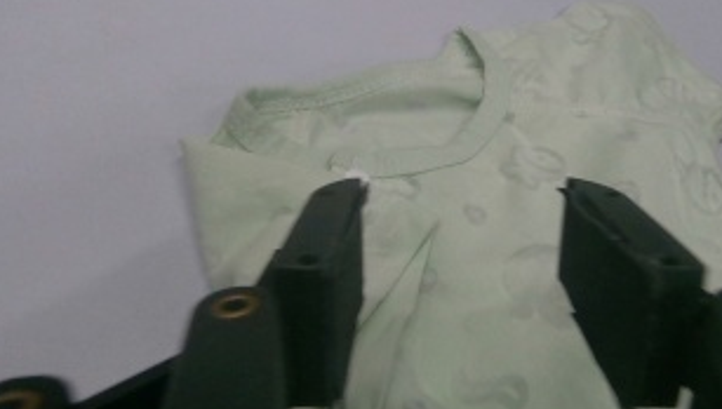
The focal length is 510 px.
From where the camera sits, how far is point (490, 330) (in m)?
0.14

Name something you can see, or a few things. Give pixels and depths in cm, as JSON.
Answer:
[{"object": "collar", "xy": [476, 125], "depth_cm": 19.0}]

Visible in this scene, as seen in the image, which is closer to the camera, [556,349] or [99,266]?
[556,349]

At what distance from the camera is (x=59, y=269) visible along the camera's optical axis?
0.15 metres

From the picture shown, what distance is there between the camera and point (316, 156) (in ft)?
0.58

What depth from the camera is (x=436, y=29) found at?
0.750 feet

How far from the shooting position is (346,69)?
207 mm

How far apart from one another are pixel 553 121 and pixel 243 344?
0.17 m

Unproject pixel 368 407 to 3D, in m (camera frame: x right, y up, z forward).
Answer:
(0.002, -0.044, 0.113)

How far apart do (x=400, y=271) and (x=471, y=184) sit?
0.04 meters

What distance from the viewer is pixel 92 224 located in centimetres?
15.8

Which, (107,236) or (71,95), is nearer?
(107,236)

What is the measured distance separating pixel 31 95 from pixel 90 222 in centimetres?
5.8

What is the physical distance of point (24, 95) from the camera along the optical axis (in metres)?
0.18

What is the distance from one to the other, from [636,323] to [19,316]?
0.15 metres

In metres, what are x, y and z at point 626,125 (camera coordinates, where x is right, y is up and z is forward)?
(0.104, 0.031, 0.189)

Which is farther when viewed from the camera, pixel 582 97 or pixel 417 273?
pixel 582 97

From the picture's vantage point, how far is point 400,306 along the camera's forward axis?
0.454 feet
